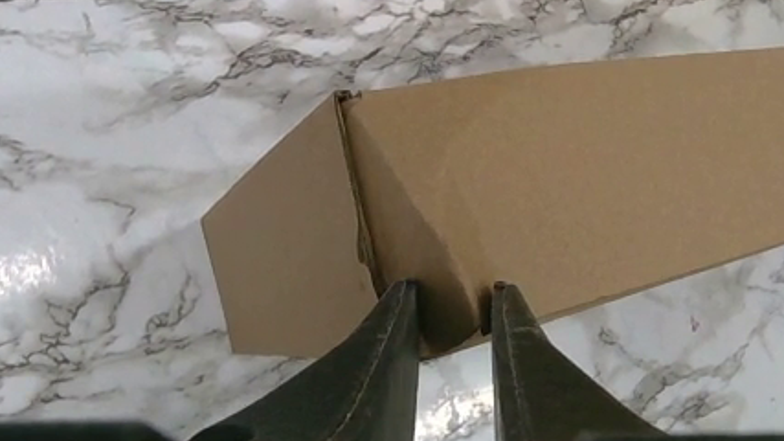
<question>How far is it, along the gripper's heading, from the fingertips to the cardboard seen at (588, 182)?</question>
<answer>0.038 metres.</answer>
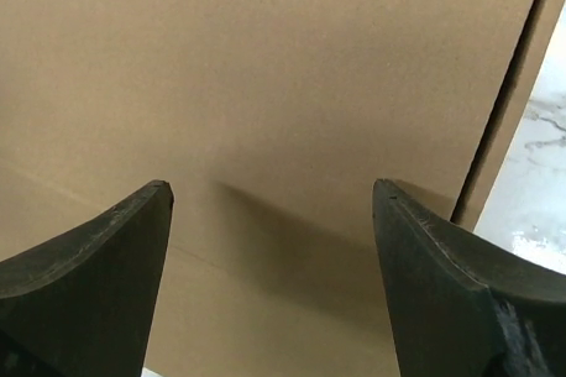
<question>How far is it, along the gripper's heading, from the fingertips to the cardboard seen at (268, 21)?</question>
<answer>0.047 metres.</answer>
